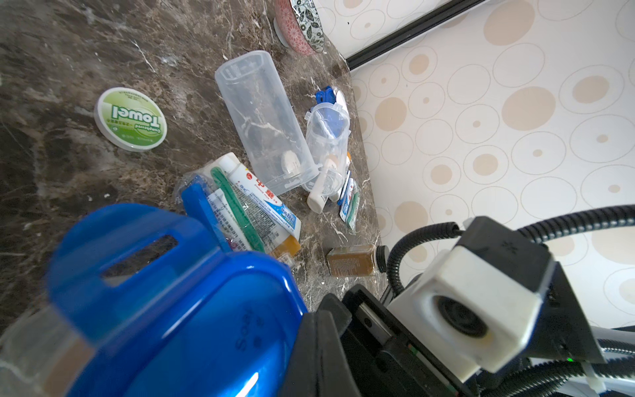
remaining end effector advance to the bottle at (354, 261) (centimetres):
23.5
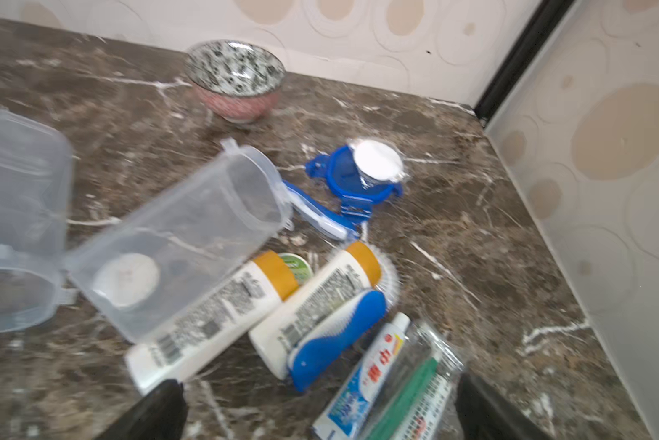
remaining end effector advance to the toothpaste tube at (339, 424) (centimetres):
5.7
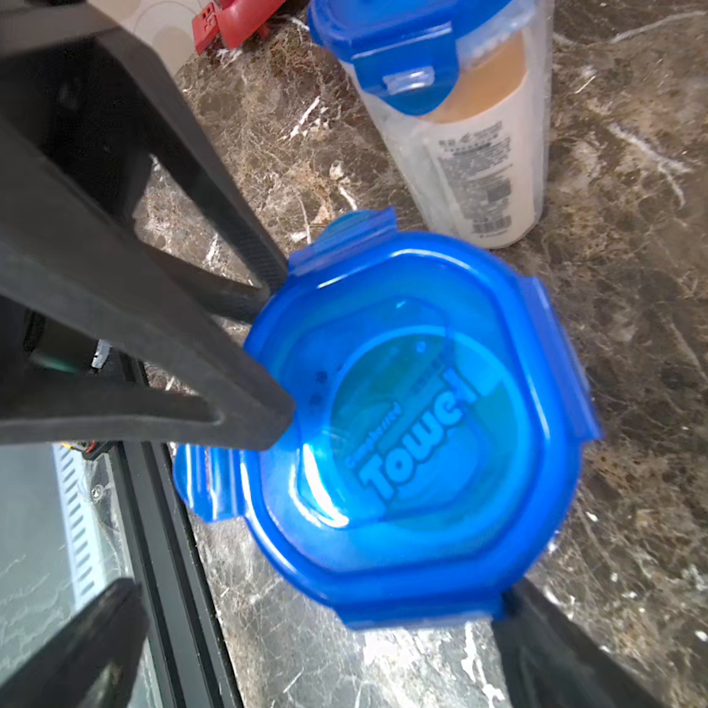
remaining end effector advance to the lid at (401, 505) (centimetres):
0.5
